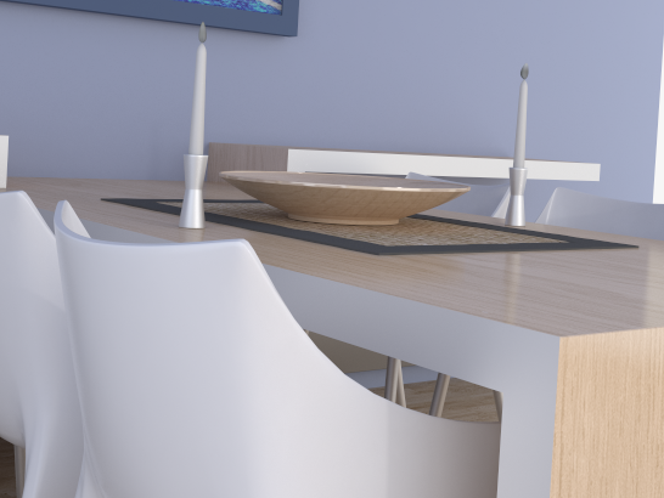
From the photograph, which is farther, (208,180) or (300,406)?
(208,180)

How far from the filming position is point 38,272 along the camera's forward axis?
147cm

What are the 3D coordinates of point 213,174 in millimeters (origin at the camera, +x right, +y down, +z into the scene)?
(-364, -232, 3357)

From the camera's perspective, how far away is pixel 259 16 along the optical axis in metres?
3.34

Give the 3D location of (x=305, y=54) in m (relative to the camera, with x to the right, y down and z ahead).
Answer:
(-0.09, -0.64, 3.54)

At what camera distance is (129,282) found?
1056mm

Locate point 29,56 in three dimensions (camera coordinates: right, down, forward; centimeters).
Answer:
(-83, -54, 303)

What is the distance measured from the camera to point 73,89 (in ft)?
10.2

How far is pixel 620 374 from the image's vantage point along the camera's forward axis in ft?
3.40

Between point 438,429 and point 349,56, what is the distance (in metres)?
2.65

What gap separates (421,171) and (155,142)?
81 cm

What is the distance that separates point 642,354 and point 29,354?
0.84 meters

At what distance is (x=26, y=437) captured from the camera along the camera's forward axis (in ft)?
4.99

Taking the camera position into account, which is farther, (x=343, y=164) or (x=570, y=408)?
(x=343, y=164)

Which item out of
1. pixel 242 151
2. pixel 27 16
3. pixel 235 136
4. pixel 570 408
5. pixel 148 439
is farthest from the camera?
pixel 235 136

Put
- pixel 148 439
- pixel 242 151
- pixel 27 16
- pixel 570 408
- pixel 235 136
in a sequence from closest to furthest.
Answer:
pixel 570 408 < pixel 148 439 < pixel 27 16 < pixel 242 151 < pixel 235 136

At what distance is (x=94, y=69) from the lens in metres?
3.14

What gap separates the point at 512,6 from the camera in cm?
403

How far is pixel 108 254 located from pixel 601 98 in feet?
11.9

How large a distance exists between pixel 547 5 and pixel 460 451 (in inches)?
130

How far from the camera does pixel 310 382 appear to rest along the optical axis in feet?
3.36

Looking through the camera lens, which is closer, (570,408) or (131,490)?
(570,408)

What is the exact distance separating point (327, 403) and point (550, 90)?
3.37 metres
